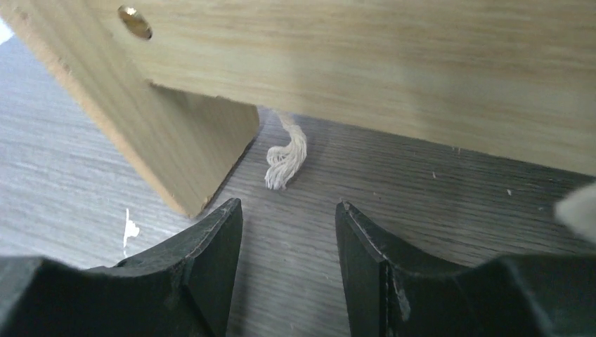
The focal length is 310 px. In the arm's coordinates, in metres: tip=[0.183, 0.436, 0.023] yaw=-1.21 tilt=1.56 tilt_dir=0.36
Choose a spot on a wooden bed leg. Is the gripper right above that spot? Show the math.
Wooden bed leg: pixel (180, 133)
Going straight down, the gripper lands at: (288, 209)
Gap right in the picture ≈ -0.040 m
Gap up in the picture ≈ 0.018 m
Picture right, in the arm's axes = (cos(yaw), sin(yaw)) = (cos(-1.21), sin(-1.21)) = (0.353, -0.936)
Picture up, in the arm's axes = (-sin(yaw), cos(yaw)) = (0.936, 0.353)
Move = gap right × picture right + gap up × picture up = -0.040 × (0.353, -0.936) + 0.018 × (0.936, 0.353) = (0.003, 0.044) m
Target = tip + move = (0.183, 0.436) + (0.003, 0.044) = (0.186, 0.480) m
Distance to move = √(0.003² + 0.044²) = 0.044 m
Lined up (within 0.02 m)? 0.044 ≥ 0.02, so no
